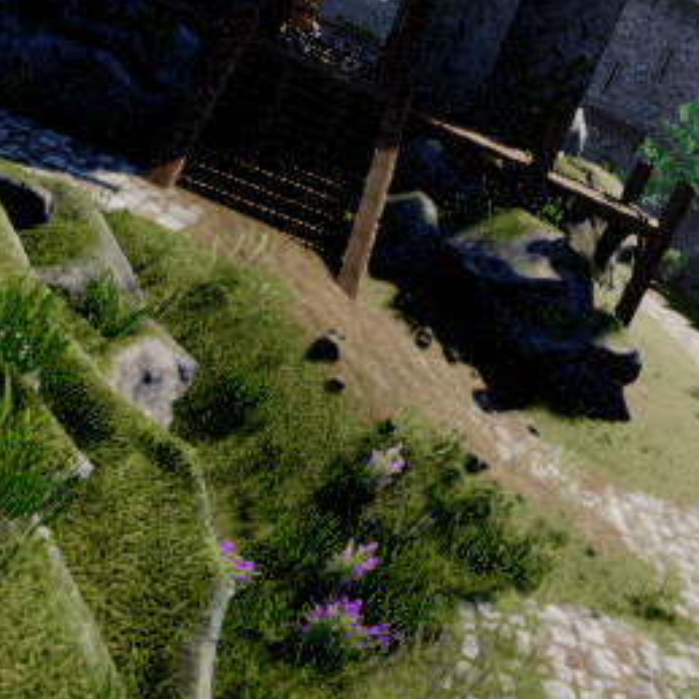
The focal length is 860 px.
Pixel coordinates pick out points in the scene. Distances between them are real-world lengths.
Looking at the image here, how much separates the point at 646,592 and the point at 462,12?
1278 centimetres

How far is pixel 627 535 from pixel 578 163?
12.0m

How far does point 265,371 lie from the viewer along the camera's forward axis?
1092 cm

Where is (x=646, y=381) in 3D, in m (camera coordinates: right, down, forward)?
(7.78, 0.85, 21.54)

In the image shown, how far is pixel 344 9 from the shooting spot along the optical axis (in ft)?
179

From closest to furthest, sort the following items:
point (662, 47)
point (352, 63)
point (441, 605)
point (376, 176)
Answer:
point (441, 605) → point (376, 176) → point (352, 63) → point (662, 47)

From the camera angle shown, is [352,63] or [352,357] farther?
[352,63]

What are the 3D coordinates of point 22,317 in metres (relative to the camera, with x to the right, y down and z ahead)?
(-1.92, -0.18, 5.79)

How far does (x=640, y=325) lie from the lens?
27.5 m

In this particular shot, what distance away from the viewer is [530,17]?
2115 centimetres

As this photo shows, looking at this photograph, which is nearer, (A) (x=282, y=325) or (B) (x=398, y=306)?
(A) (x=282, y=325)

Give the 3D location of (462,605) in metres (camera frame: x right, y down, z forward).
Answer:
(1.29, 2.88, 9.50)

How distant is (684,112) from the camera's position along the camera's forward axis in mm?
44911

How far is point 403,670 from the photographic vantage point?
834cm

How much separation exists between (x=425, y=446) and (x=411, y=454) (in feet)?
1.23

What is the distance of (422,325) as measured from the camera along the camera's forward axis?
14.2m

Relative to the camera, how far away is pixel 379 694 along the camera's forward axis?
7940 mm

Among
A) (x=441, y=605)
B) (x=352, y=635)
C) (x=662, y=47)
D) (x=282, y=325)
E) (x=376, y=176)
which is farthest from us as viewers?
(x=662, y=47)

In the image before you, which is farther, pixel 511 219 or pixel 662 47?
pixel 662 47

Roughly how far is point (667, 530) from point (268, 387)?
23.4 ft

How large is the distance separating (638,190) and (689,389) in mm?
6158

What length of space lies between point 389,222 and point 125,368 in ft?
23.9

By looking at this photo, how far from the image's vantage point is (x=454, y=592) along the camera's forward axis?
974 cm
